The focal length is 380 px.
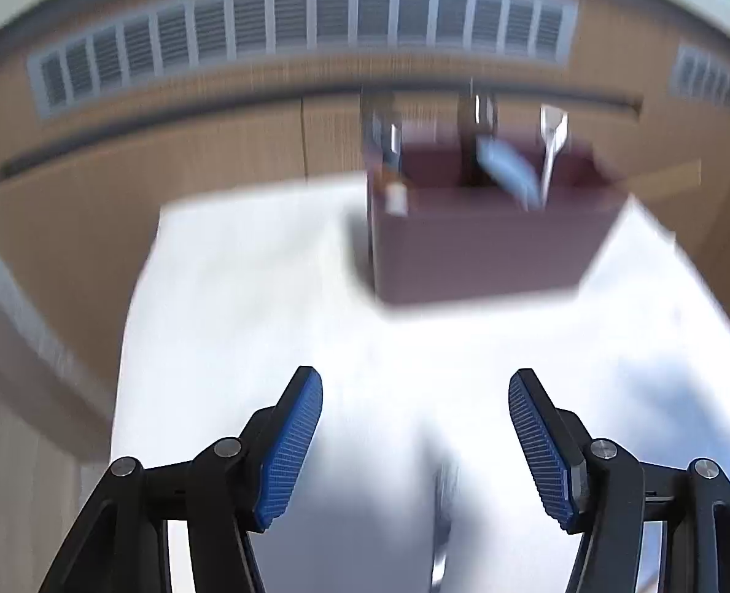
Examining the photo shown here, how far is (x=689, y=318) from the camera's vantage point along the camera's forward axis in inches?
9.88

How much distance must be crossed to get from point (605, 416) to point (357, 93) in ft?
1.178

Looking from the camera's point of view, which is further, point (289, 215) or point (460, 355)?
point (289, 215)

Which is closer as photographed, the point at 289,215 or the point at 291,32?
the point at 291,32

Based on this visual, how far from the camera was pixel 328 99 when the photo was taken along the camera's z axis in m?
0.337

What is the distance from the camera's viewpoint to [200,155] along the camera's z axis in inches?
13.81

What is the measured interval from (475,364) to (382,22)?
12.01 inches

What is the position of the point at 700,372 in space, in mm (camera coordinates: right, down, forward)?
(274, 71, 217)

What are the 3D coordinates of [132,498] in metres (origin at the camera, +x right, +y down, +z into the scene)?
(-0.050, 0.042, 0.059)

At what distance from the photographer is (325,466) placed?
0.678 ft

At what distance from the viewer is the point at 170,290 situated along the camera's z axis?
29.9cm

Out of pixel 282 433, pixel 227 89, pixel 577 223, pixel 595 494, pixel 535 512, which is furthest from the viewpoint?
pixel 227 89

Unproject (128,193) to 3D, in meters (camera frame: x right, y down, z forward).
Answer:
(-0.276, -0.111, 0.360)

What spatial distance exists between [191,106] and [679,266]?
1.744 ft

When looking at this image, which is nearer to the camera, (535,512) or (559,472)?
(559,472)

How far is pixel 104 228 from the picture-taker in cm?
38.4

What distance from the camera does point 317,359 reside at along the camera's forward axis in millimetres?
255

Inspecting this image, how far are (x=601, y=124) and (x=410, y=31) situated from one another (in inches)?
11.11

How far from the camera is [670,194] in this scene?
1.607 ft

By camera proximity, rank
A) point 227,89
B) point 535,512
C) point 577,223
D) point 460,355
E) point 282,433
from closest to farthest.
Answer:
1. point 282,433
2. point 535,512
3. point 577,223
4. point 460,355
5. point 227,89

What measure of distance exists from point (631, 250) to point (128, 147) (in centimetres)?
53.9

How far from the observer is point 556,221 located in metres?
0.215
